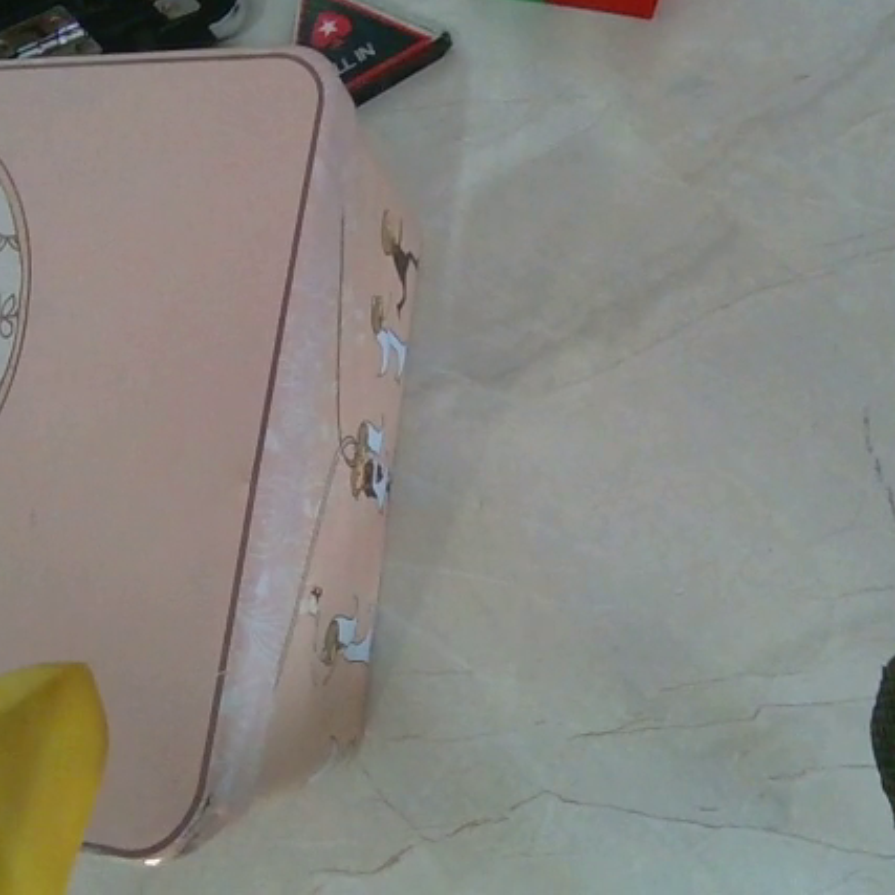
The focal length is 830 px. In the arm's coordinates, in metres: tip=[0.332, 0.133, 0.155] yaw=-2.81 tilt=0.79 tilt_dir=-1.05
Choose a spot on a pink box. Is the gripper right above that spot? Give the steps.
Pink box: at (91, 413)
Where the gripper would land: (583, 678)
Error right in the picture ≈ -0.098 m
Error up in the picture ≈ 0.057 m
Picture right, in the arm's axes = (cos(yaw), sin(yaw)) = (cos(-2.81), sin(-2.81)) = (-0.946, -0.326)
Picture up, in the arm's axes = (-sin(yaw), cos(yaw)) = (0.326, -0.946)
Move = error right × picture right + error up × picture up = -0.098 × (-0.946, -0.326) + 0.057 × (0.326, -0.946) = (0.111, -0.022) m
Target = tip + move = (0.332, 0.133) + (0.111, -0.022) = (0.443, 0.111) m
Length of the move = √(0.111² + (-0.022)²) = 0.113 m
Lined up (within 0.02 m)? 0.113 ≥ 0.02, so no
